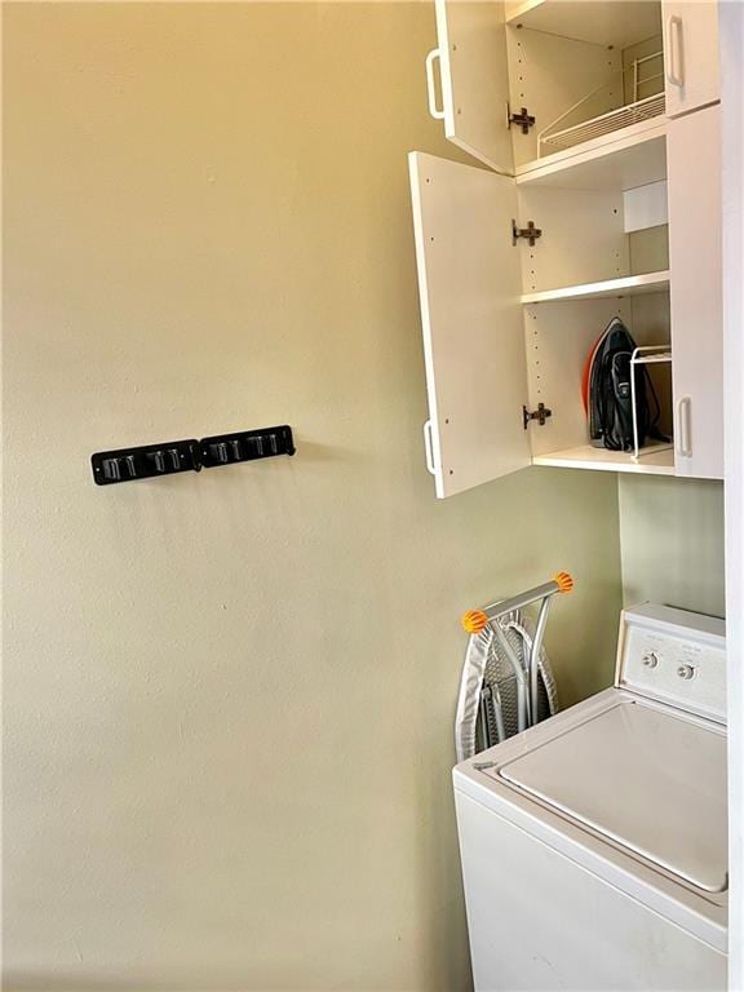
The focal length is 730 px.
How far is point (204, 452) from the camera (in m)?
1.314
